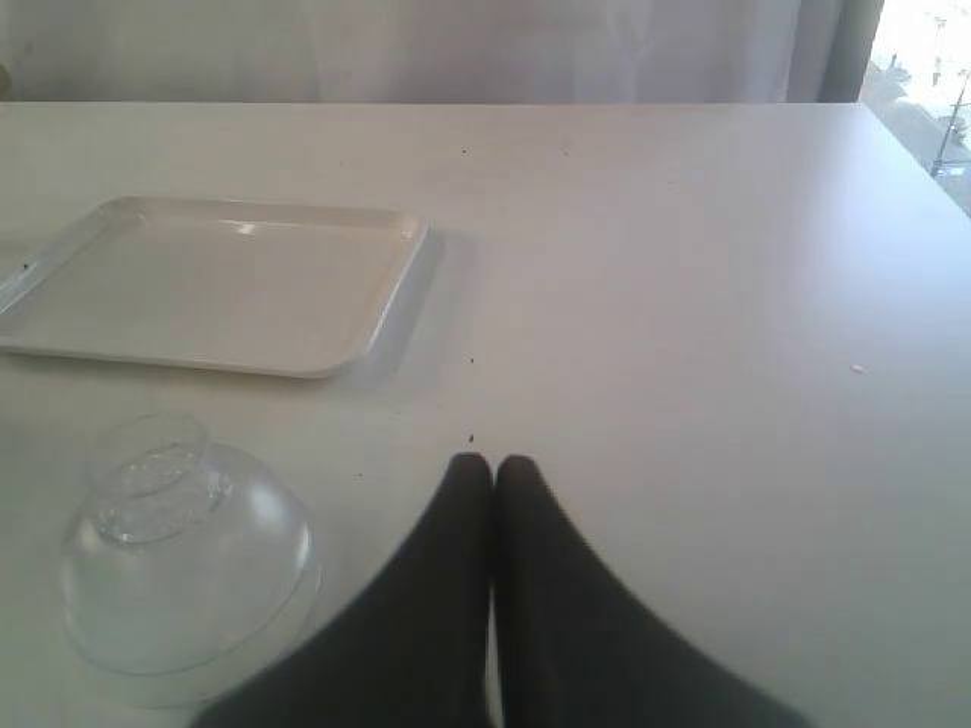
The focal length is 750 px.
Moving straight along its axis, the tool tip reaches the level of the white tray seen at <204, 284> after 0.341 m.
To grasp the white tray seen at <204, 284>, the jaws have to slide left.
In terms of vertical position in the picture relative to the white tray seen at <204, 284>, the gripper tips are further down.
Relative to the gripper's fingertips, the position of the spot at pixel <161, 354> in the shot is higher.
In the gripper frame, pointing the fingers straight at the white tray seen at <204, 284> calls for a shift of 0.168 m to the left and 0.060 m down.
